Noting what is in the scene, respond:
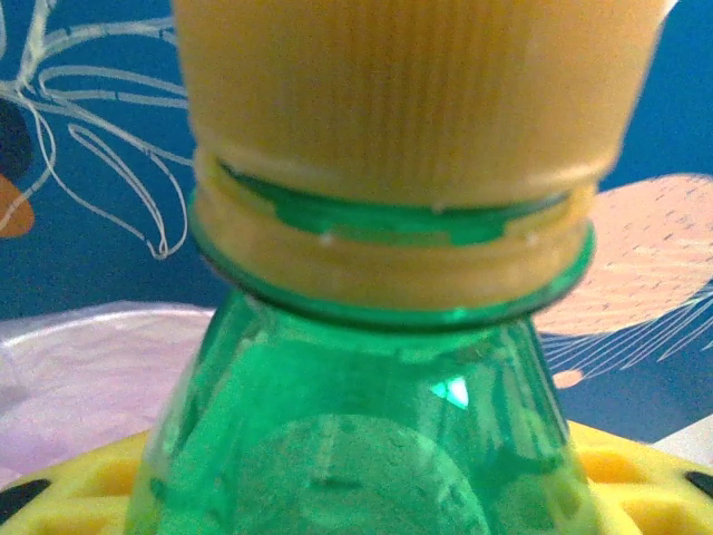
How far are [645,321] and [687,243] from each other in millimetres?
91

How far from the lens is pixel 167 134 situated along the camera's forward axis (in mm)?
240

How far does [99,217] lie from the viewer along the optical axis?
0.276 m

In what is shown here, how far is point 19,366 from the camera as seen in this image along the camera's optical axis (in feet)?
0.618

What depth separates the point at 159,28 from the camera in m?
0.203

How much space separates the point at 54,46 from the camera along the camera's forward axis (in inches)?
8.11

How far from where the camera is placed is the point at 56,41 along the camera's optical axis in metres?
0.205

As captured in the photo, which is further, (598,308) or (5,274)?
(598,308)

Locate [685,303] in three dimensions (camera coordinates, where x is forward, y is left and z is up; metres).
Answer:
(0.365, -0.277, -0.031)

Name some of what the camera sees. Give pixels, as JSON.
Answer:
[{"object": "yellowish cap", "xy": [411, 89]}]

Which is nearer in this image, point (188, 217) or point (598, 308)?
point (188, 217)

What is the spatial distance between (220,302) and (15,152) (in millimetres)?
157

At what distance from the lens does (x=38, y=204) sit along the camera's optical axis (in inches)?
10.52

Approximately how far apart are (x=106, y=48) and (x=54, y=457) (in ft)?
0.704

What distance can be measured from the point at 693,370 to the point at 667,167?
0.282 metres

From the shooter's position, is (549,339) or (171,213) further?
(549,339)

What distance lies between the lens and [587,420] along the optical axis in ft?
1.670

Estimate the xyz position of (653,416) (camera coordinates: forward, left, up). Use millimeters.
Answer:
(509, -348, -176)
